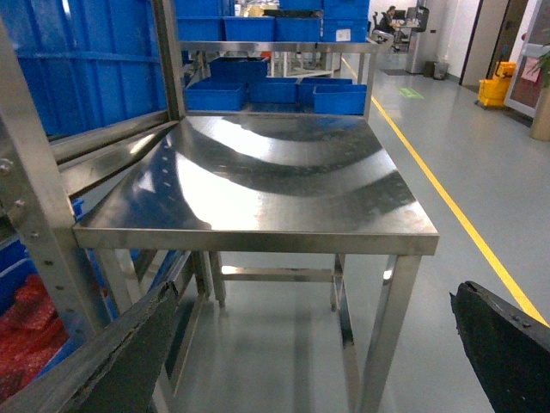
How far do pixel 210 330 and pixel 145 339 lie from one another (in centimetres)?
134.4

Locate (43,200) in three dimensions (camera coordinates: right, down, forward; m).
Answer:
(-0.311, -0.017, 0.451)

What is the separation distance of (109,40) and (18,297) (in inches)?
27.81

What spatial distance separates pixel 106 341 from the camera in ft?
0.24

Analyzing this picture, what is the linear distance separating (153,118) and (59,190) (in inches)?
20.23

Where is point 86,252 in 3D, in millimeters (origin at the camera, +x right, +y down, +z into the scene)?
(-311, 62, 551)

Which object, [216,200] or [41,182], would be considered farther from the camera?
[216,200]

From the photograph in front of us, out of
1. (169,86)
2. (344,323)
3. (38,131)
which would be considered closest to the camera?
(38,131)

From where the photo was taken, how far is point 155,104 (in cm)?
102.7

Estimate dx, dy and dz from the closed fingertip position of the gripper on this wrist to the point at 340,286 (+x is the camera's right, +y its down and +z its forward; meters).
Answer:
(0.209, 0.243, 1.155)

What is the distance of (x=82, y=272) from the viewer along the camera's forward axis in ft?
1.76

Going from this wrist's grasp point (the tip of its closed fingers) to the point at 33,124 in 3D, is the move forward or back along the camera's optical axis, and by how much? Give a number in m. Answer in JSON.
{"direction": "forward", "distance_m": 0.327}

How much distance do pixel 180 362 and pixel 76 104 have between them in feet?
2.71

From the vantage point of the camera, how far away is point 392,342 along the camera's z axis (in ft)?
2.06

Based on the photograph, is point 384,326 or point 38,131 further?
point 384,326

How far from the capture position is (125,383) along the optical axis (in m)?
0.07

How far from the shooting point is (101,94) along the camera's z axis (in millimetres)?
762

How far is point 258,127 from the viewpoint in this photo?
3.167 ft

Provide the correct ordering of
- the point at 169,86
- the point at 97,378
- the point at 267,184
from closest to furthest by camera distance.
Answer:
the point at 97,378 → the point at 267,184 → the point at 169,86

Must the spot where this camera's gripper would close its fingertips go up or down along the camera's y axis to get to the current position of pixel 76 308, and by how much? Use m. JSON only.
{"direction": "down", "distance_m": 0.128}

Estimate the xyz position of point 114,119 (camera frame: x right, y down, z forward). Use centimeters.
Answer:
(-39.6, -22.6, 82.0)

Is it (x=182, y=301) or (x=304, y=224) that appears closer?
(x=304, y=224)

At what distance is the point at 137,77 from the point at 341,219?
70.9 centimetres

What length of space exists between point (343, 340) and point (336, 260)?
0.34m

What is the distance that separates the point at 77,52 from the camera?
69.2cm

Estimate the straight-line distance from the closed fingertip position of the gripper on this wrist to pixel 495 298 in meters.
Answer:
0.05

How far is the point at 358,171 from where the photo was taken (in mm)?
700
